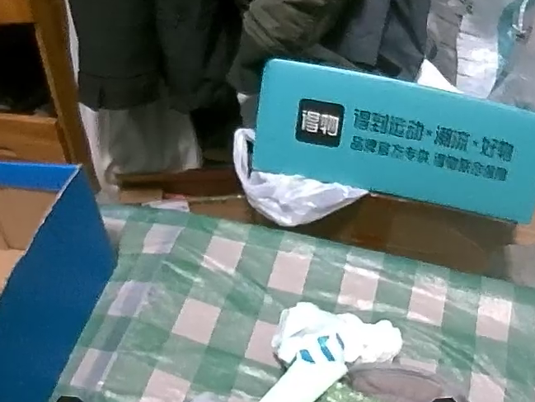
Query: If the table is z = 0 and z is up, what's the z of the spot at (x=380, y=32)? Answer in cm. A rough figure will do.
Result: Its height is 9 cm.
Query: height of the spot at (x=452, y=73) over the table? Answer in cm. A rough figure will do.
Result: It's 6 cm up.
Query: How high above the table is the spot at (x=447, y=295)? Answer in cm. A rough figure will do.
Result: It's 0 cm up.
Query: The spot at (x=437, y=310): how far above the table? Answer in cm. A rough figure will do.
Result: It's 0 cm up.
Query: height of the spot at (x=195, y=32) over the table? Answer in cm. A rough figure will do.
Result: It's 6 cm up.
